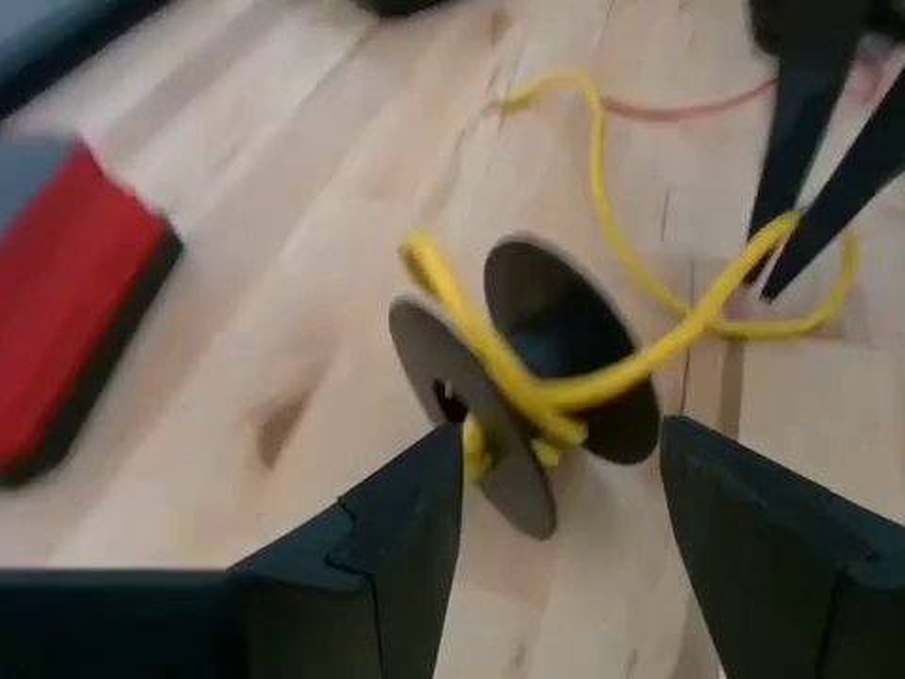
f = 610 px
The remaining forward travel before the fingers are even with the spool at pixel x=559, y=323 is 5.3 centimeters.
